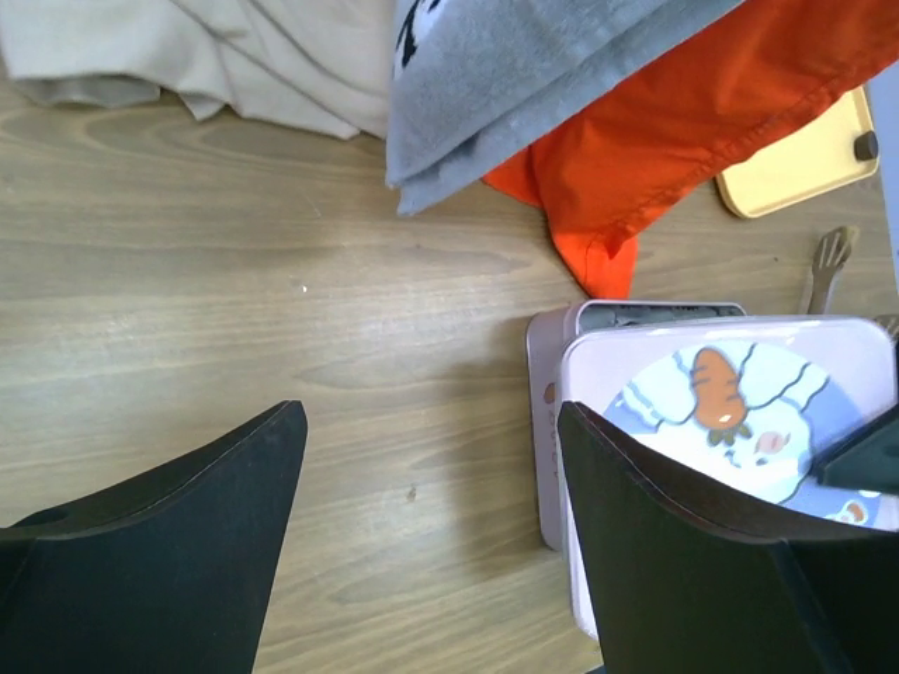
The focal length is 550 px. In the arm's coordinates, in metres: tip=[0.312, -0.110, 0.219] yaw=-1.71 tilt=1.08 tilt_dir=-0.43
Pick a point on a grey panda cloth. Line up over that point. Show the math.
Grey panda cloth: at (492, 73)
Spot straight below the gripper: (283, 416)
Offset right in the image ≈ 0.030 m
Offset up in the image ≈ 0.116 m
Image right, in the arm's axes = (cos(yaw), sin(yaw)) = (cos(-1.71), sin(-1.71)) = (-0.139, -0.990)
Image up, in the arm's axes = (-sin(yaw), cos(yaw)) = (0.990, -0.139)
Move = offset right × image right + offset up × image up = 0.030 × (-0.139, -0.990) + 0.116 × (0.990, -0.139) = (0.111, -0.046) m
New position = tip + move = (0.312, -0.110) + (0.111, -0.046) = (0.423, -0.156) m
Length of the move = √(0.111² + (-0.046)²) = 0.120 m
Lined up before moving (within 0.02 m)? 0.120 ≥ 0.02, so no
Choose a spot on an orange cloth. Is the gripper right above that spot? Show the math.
Orange cloth: at (773, 63)
Spot straight below the gripper: (283, 416)
Offset right in the image ≈ 0.178 m
Offset up in the image ≈ 0.161 m
Image right, in the arm's axes = (cos(yaw), sin(yaw)) = (cos(-1.71), sin(-1.71)) = (-0.139, -0.990)
Image up, in the arm's axes = (-sin(yaw), cos(yaw)) = (0.990, -0.139)
Move = offset right × image right + offset up × image up = 0.178 × (-0.139, -0.990) + 0.161 × (0.990, -0.139) = (0.135, -0.199) m
New position = tip + move = (0.312, -0.110) + (0.135, -0.199) = (0.447, -0.309) m
Length of the move = √(0.135² + (-0.199)²) = 0.240 m
Lined up (within 0.02 m)? 0.240 ≥ 0.02, so no
